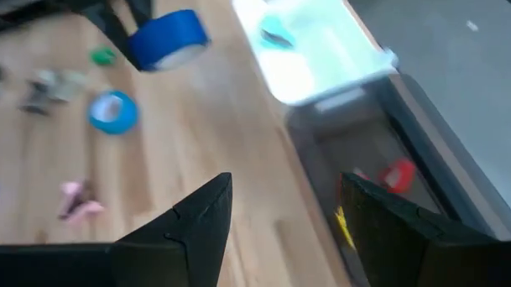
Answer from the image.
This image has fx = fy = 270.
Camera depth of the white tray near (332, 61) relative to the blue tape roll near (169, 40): farther.
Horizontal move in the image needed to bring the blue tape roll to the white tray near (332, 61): right.
